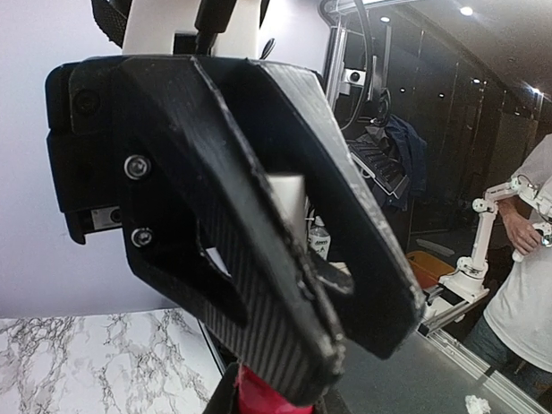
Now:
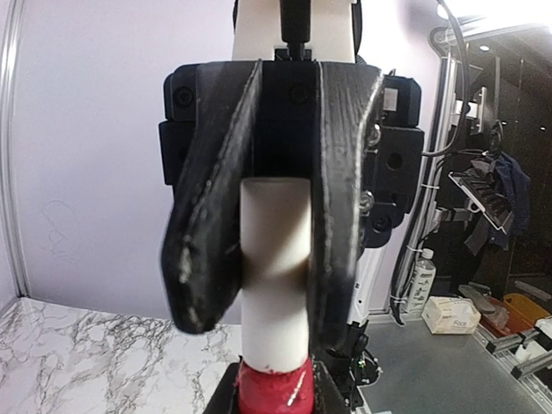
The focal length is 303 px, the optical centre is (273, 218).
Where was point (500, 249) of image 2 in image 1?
[399, 210]
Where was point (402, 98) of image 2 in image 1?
moved
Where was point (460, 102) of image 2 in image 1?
[349, 71]
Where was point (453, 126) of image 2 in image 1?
[341, 95]
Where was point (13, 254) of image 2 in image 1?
out of view
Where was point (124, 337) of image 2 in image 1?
[28, 342]
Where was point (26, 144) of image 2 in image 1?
out of view
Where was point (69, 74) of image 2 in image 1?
out of view
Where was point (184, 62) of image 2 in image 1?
[60, 43]
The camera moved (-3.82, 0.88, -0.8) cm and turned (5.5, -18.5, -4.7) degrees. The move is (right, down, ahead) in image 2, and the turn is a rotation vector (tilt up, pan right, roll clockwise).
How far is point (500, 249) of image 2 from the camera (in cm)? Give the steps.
Match in image 1: (399, 210)
Lens distortion: too large to triangulate
Depth by eye ~ 127.1 cm
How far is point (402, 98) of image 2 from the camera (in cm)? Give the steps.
Match in image 1: it moved, so can't triangulate
Depth by eye ~ 10.9 cm
